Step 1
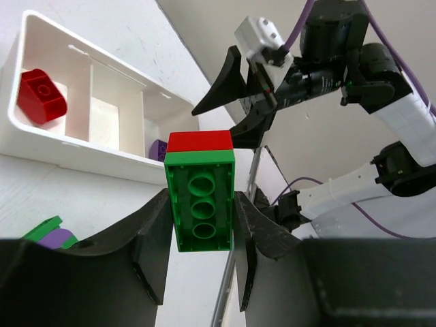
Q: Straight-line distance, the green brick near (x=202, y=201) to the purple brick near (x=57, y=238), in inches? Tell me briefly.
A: Close to 9.6 inches.
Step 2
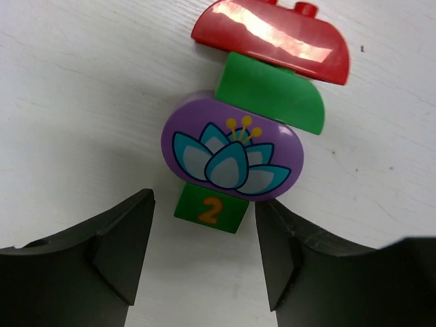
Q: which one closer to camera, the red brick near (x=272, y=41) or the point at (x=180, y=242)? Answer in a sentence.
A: It's the red brick near (x=272, y=41).
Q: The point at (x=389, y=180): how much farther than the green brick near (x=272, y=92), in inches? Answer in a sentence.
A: I'd say 1.9 inches.
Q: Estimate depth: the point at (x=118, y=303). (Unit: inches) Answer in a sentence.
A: The depth is 3.9 inches.
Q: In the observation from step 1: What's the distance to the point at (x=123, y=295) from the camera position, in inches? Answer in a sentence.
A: The depth is 2.6 inches.
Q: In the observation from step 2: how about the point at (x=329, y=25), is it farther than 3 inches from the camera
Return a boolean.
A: true
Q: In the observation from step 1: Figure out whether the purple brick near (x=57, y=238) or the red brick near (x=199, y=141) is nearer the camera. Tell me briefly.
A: Should be the red brick.
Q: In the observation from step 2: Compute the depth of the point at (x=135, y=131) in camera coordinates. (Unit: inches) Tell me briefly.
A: 5.6 inches.
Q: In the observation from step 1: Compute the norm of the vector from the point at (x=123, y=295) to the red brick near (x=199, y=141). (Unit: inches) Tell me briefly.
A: Just about 3.2 inches.
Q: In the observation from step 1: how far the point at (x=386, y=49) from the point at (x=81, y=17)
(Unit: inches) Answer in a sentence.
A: My estimate is 18.9 inches.
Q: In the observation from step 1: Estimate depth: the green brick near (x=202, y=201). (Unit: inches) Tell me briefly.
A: Maybe 5.2 inches.
